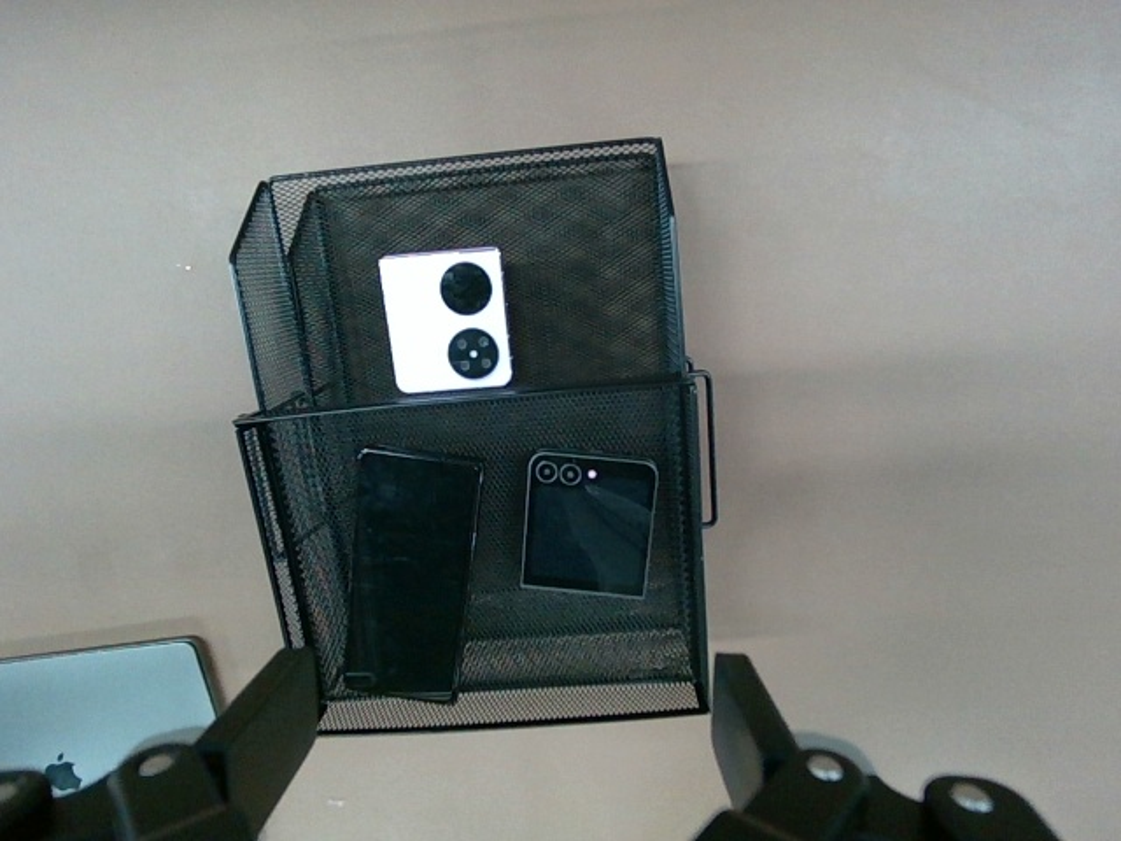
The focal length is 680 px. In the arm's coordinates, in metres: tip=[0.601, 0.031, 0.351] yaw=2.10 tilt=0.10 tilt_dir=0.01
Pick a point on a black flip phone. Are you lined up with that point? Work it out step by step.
Black flip phone: at (417, 498)
Spot straight below the gripper: (559, 453)
Error right in the image ≈ -0.083 m
Error up in the image ≈ -0.028 m
Image right, in the arm's axes = (cos(yaw), sin(yaw)) = (cos(2.10), sin(2.10)) = (-0.505, 0.863)
Image up, in the arm's axes = (-sin(yaw), cos(yaw)) = (-0.863, -0.505)
Move = error right × image right + error up × image up = -0.083 × (-0.505, 0.863) + (-0.028) × (-0.863, -0.505) = (0.066, -0.057) m
Goal = tip + move = (0.601, 0.031) + (0.066, -0.057) = (0.667, -0.026) m
Distance to move = √(0.066² + (-0.057)²) = 0.087 m
Lined up (within 0.02 m)? 0.087 ≥ 0.02, so no
